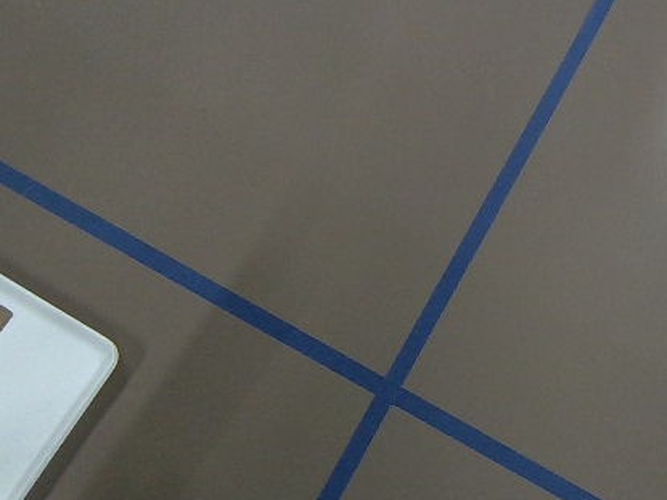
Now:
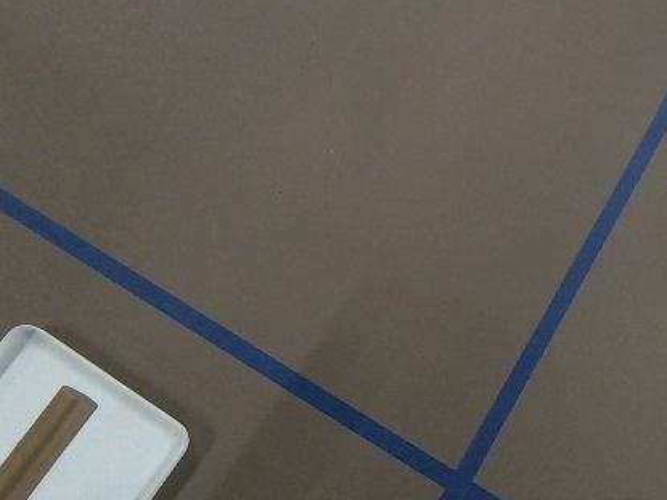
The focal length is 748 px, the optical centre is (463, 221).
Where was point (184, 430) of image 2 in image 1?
[112, 345]
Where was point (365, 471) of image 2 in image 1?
[296, 380]
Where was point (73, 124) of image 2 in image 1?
out of view
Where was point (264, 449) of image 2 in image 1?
[194, 362]
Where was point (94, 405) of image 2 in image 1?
[8, 314]
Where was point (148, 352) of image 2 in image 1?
[73, 271]
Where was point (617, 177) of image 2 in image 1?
[542, 91]
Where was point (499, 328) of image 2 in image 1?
[425, 240]
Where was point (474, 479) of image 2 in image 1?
[404, 385]
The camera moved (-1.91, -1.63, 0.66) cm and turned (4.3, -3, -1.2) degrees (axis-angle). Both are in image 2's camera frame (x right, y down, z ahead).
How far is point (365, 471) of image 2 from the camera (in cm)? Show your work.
In image 1: (296, 380)
Lens distortion: small
Without the rotation = (296, 380) rotated by (-4.3, 3, 1.2) degrees = (330, 435)
Parallax in y = 435 − 471 = -36 px
Pixels from centre = 435 − 221 = 214 px
Depth = (focal length × move down − pixels from centre × move ahead) ÷ parallax = (748 × (-1.63) − 214 × 0.66) ÷ (-36) = (-1219.24 − 141.24) ÷ (-36) = -1360.48 ÷ (-36) = 37.8 cm
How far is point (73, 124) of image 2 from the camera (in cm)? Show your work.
In image 1: out of view, so can't triangulate
Depth ≈ 40.6 cm
